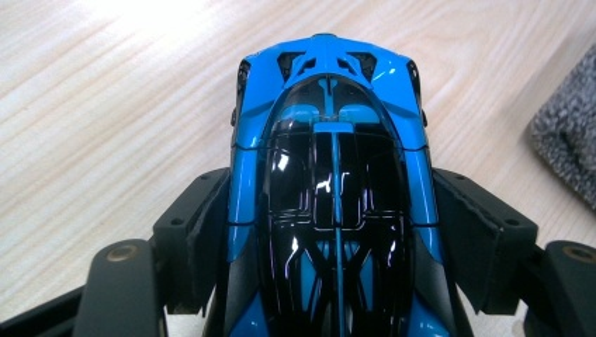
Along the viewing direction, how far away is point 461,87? 14.5 cm
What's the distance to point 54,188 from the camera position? 12.3 cm
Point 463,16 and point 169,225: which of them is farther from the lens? point 463,16
